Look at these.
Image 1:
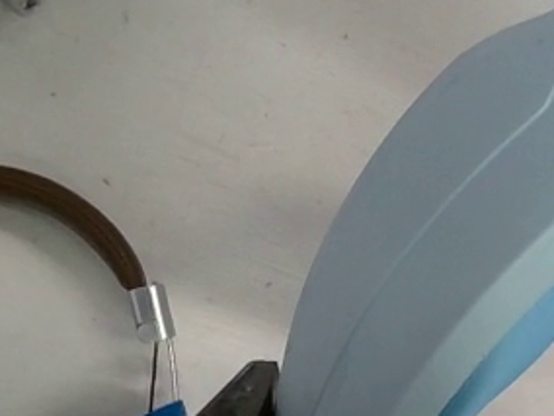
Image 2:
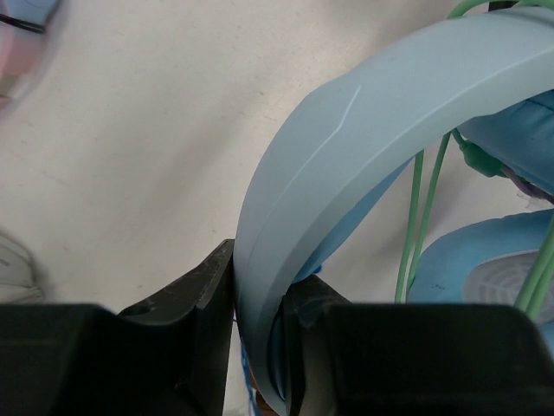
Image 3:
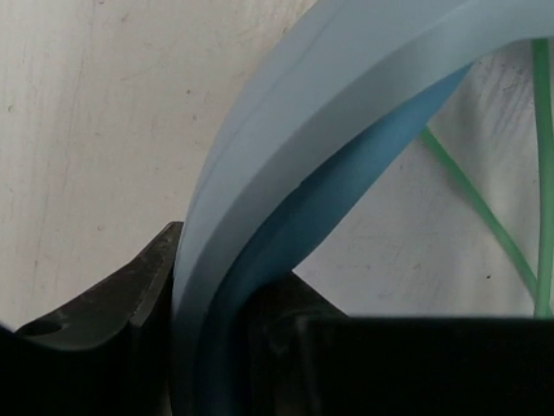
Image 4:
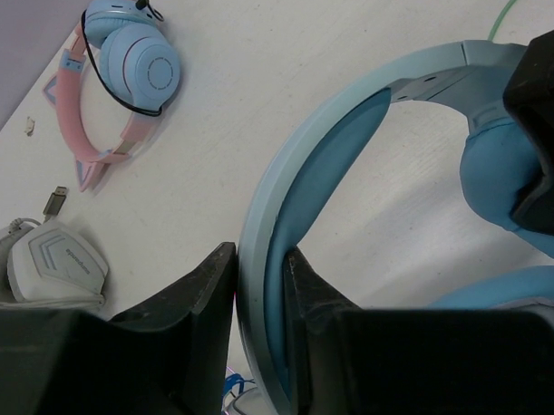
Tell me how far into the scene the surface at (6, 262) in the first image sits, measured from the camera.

Approximately 0.378 m.

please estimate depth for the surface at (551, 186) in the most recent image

About 0.131 m.

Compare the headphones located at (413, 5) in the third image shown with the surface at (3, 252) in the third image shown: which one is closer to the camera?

the headphones located at (413, 5) in the third image shown

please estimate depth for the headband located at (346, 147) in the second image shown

It's about 0.074 m away.

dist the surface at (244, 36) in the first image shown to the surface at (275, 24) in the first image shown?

0.018 m or so.

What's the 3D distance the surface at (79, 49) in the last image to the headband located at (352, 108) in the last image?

Estimated: 0.484 m.

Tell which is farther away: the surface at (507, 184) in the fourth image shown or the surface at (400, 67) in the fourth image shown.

The surface at (507, 184) in the fourth image shown is more distant.

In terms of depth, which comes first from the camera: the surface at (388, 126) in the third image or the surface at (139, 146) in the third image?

Closer: the surface at (388, 126) in the third image

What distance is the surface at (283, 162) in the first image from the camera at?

0.409 m from the camera.

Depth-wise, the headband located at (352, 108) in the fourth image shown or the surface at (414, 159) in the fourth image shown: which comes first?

Going with the headband located at (352, 108) in the fourth image shown.

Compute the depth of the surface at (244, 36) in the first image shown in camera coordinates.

Estimated at 0.410 m.

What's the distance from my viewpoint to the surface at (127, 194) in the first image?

I'd say 0.392 m.

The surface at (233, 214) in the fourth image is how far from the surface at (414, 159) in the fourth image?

Straight line: 0.187 m.

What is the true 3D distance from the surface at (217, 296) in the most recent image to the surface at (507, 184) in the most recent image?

~0.128 m

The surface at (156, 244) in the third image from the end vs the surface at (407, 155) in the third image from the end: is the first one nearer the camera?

no

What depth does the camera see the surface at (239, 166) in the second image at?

Its depth is about 0.311 m.

